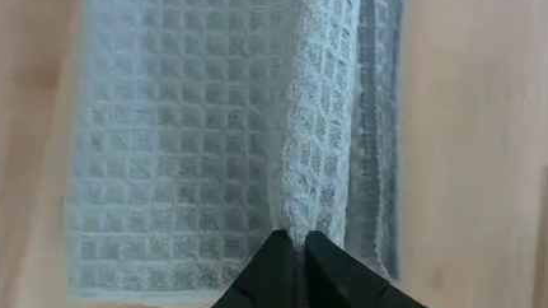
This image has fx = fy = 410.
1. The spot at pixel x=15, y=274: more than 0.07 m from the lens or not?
yes
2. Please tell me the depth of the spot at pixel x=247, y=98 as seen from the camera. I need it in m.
0.136 m
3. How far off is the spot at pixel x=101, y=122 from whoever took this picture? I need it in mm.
132 mm
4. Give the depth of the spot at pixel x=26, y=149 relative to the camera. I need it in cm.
13.8 cm
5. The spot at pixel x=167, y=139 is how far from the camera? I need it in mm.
133 mm
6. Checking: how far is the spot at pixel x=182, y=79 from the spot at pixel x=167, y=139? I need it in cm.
2.0 cm
